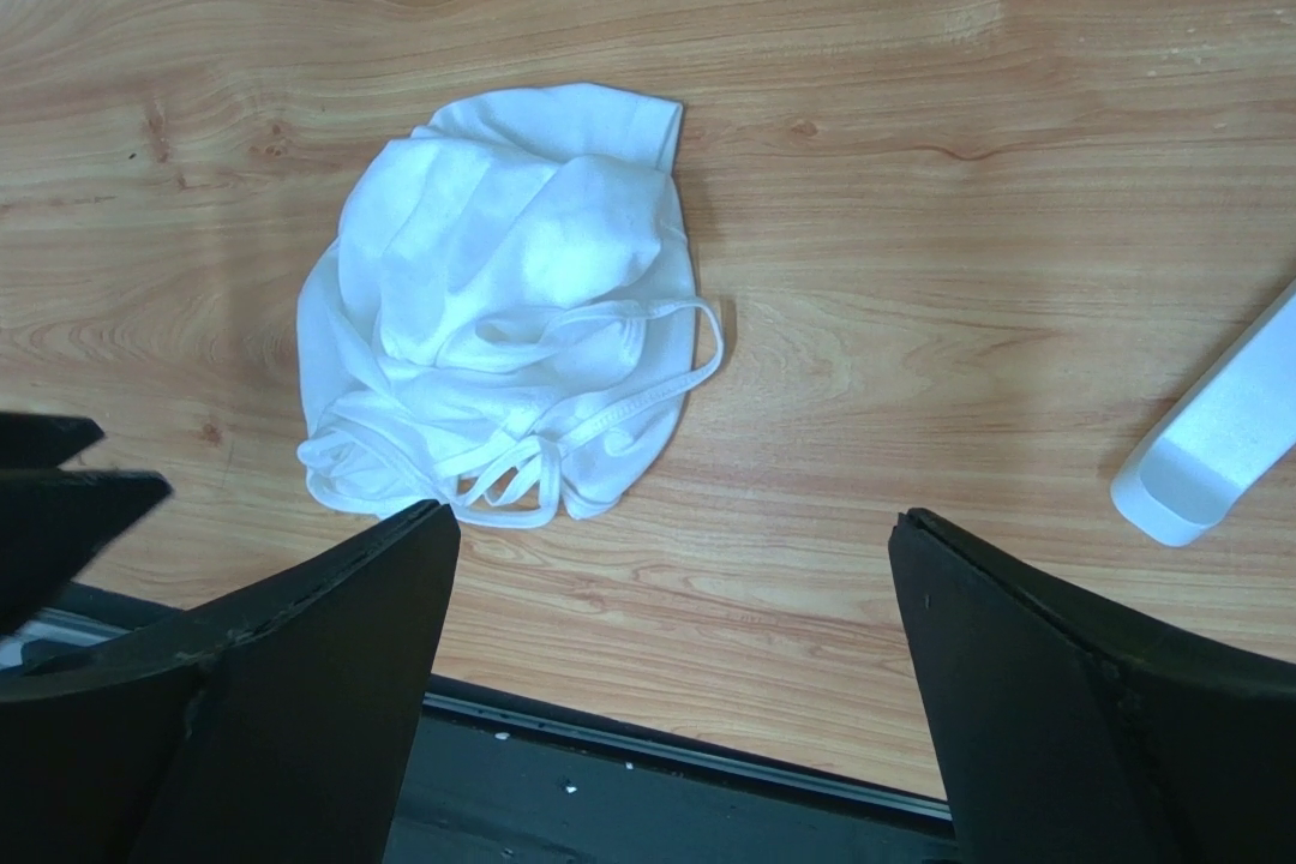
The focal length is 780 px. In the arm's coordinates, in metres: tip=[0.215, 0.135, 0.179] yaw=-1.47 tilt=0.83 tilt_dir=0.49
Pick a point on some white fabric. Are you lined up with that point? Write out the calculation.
White fabric: at (497, 304)
Spot straight below the gripper: (838, 421)
Offset right in the image ≈ -0.119 m
Offset up in the image ≈ 0.046 m
Image right, in the arm's axes = (cos(yaw), sin(yaw)) = (cos(-1.47), sin(-1.47)) = (0.101, -0.995)
Image up, in the arm's axes = (-sin(yaw), cos(yaw)) = (0.995, 0.101)
Move = offset right × image right + offset up × image up = -0.119 × (0.101, -0.995) + 0.046 × (0.995, 0.101) = (0.034, 0.123) m
Target = tip + move = (0.215, 0.135) + (0.034, 0.123) = (0.249, 0.258) m
Length of the move = √(0.034² + 0.123²) = 0.128 m
Lined up (within 0.02 m)? 0.128 ≥ 0.02, so no
